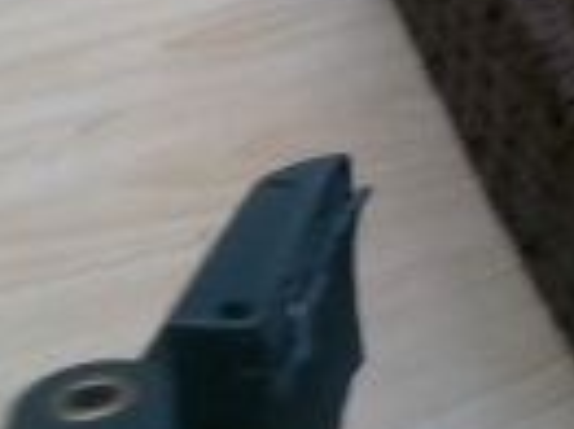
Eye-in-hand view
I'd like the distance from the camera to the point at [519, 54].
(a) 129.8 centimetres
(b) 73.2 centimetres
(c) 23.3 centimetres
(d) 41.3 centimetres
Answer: (c)
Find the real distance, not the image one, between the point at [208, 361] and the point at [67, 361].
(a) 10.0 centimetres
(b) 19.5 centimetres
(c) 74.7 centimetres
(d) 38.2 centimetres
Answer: (b)
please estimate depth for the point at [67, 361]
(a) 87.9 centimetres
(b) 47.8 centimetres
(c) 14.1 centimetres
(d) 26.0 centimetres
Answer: (d)
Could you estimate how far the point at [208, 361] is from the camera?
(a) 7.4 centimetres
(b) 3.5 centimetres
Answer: (a)
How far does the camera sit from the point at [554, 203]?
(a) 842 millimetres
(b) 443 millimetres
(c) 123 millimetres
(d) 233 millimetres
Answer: (d)
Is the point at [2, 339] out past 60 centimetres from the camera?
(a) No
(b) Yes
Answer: (a)
